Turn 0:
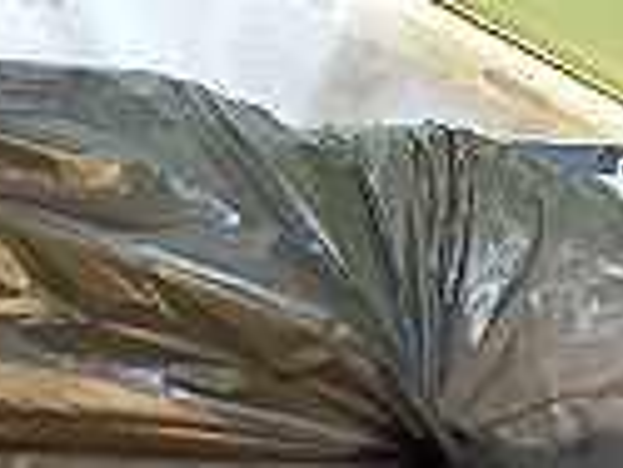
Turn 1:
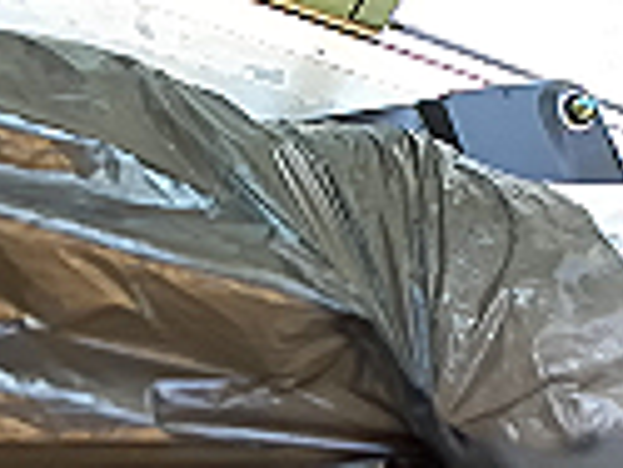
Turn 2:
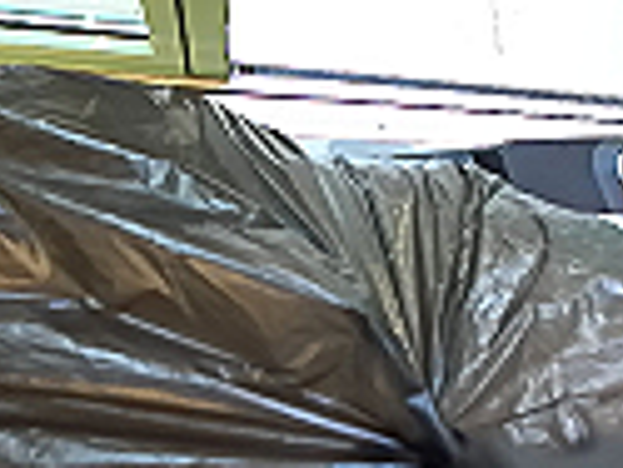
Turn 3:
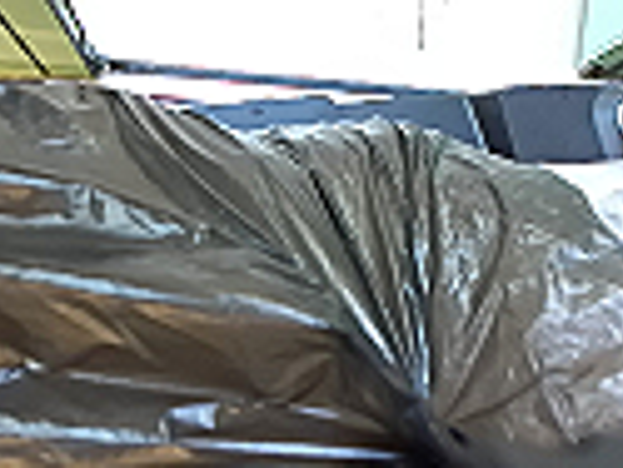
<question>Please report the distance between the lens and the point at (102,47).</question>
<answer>74 centimeters.</answer>
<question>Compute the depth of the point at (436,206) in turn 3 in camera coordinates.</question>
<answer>14 centimeters.</answer>
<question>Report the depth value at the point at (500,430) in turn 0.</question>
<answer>11 centimeters.</answer>
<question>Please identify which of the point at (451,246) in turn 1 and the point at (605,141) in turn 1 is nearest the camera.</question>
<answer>The point at (451,246) in turn 1.</answer>
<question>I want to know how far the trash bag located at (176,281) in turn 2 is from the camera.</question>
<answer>13 centimeters.</answer>
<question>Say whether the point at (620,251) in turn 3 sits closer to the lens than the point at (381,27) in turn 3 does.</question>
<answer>Yes.</answer>
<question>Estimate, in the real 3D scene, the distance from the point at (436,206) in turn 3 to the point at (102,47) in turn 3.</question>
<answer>76 centimeters.</answer>
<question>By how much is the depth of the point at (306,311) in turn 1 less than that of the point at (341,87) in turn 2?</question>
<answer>74 centimeters.</answer>
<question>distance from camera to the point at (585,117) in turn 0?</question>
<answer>100 centimeters.</answer>
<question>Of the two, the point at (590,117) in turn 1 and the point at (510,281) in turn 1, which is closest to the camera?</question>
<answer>The point at (510,281) in turn 1.</answer>
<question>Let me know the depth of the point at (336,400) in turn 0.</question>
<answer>12 centimeters.</answer>
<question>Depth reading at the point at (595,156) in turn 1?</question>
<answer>62 centimeters.</answer>
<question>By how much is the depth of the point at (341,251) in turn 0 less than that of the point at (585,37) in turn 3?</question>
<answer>92 centimeters.</answer>
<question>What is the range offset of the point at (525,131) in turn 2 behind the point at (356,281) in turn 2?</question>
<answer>76 centimeters.</answer>
